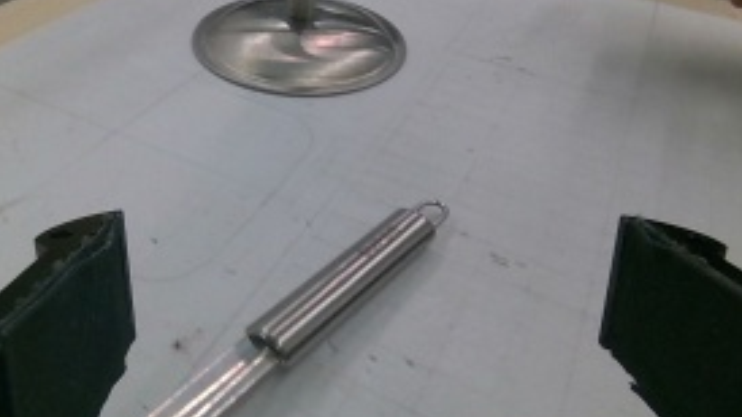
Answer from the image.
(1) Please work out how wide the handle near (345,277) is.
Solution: I'd estimate 2.0 cm.
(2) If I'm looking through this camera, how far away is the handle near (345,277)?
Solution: The depth is 23.9 cm.
